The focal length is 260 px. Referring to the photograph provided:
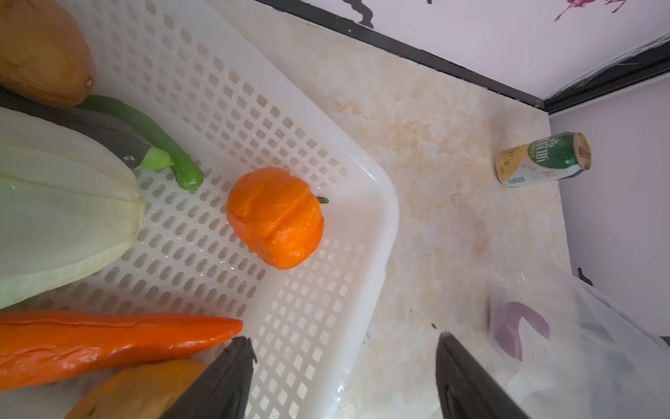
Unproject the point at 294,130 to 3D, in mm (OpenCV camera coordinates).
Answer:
(-29, -54, 189)

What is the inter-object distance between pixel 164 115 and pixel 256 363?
7.76 inches

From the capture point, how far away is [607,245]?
1.832 feet

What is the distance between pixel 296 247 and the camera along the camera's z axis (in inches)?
7.53

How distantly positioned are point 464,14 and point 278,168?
37.9cm

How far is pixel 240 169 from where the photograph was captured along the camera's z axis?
0.242m

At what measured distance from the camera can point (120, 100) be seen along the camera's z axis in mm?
192

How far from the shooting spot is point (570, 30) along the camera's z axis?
16.77 inches

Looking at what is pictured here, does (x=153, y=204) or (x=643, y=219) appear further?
(x=643, y=219)

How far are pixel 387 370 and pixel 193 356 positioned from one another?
0.209 meters

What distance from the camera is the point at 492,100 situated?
1.575 feet

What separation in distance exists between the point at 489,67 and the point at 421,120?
249 millimetres

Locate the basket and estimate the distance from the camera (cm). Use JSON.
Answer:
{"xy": [386, 230], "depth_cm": 19.5}

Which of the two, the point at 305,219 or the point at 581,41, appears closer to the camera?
the point at 305,219

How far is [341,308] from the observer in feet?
0.598

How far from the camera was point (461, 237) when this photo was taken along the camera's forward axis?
0.394 meters

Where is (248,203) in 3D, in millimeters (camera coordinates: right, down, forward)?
(-60, -4, 184)

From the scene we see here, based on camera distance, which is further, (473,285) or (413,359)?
(473,285)
